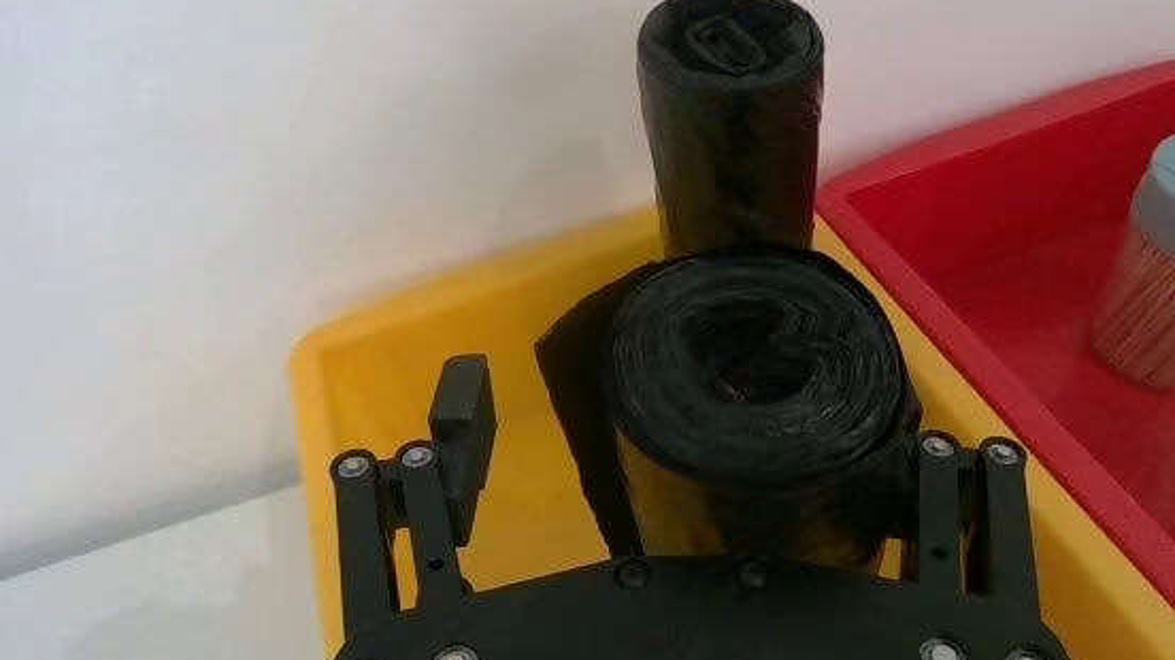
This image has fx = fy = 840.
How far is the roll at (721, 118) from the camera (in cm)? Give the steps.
Physical size ~ 4.2 cm
Edges: (645, 124), (820, 112)
Size in pixels = sqrt((820 - 645)**2 + (124 - 112)**2) = 175 px
Depth = focal length * physical size / size in pixels = 840 * 4.2 / 175 = 20.2 cm
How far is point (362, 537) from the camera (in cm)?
14.0
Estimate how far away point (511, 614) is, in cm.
11.3
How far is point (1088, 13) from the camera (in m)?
0.315
